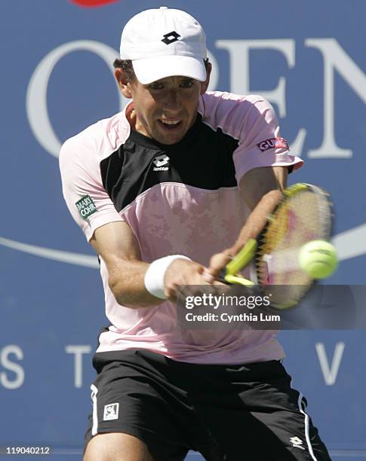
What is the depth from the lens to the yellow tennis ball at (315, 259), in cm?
645.7
